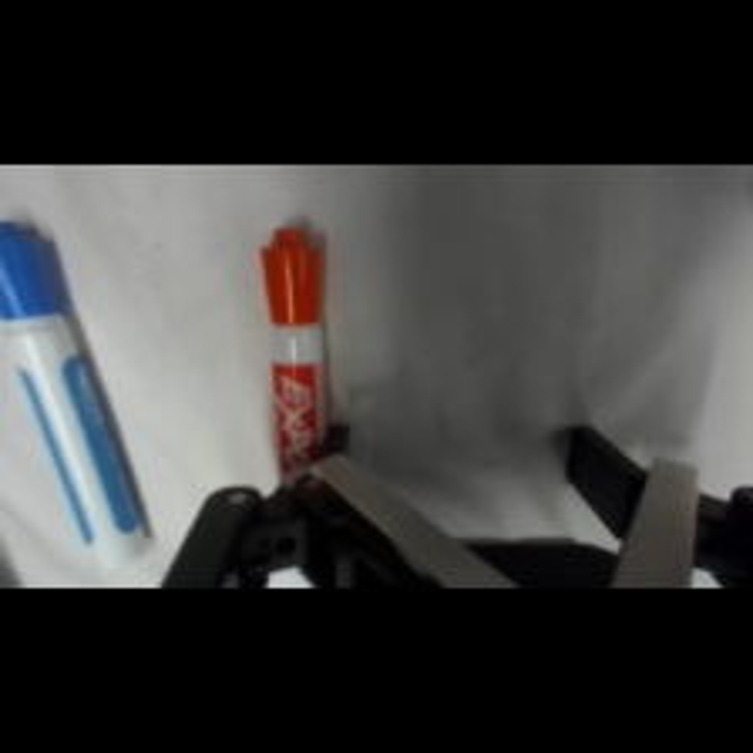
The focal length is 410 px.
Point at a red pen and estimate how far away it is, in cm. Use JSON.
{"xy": [290, 263], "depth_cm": 11.8}
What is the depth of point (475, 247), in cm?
12.5
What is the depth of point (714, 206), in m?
0.119
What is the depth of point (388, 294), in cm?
13.0
